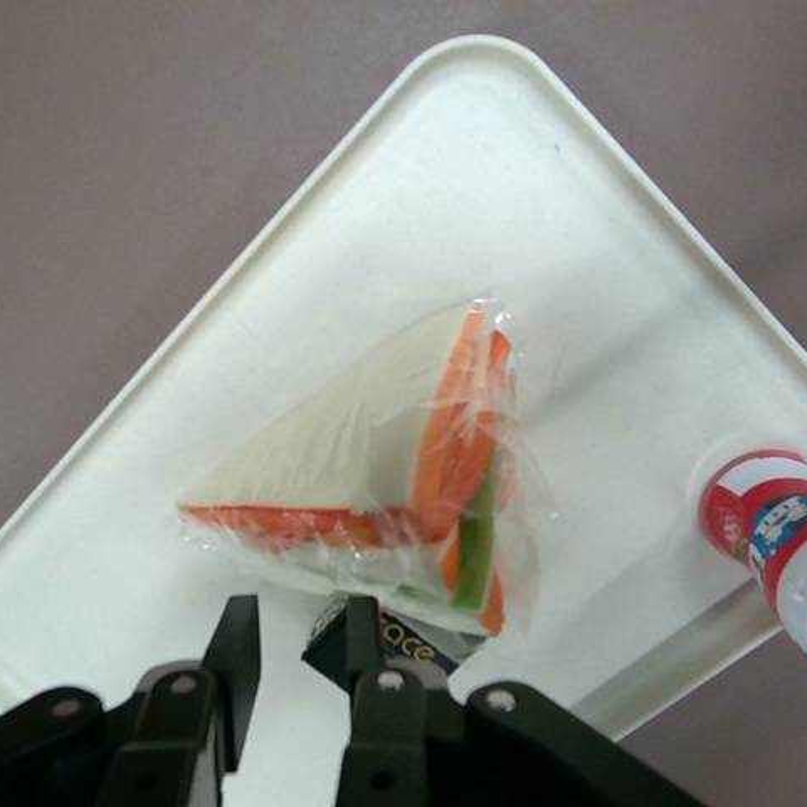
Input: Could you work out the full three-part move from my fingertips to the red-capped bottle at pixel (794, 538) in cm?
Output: right by 15.6; up by 0.2; forward by 5.7
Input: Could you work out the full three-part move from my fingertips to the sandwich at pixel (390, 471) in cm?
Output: right by 2.1; up by 3.5; forward by 1.5
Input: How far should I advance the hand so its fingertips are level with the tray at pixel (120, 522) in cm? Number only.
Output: 14.6
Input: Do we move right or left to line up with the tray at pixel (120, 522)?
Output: left
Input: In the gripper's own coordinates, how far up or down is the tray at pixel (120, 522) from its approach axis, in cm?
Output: down by 2.1
